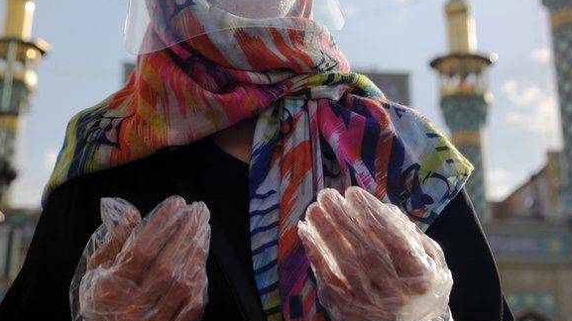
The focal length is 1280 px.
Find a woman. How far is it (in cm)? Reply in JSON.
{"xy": [241, 139], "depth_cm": 146.7}
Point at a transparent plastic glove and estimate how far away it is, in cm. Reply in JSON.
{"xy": [373, 265], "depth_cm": 119.8}
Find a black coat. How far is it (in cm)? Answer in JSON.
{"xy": [227, 246], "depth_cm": 134.6}
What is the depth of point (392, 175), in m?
1.38
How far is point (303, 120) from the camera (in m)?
1.41
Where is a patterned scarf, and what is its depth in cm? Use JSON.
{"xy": [286, 134], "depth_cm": 141.0}
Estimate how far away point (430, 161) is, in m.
1.39
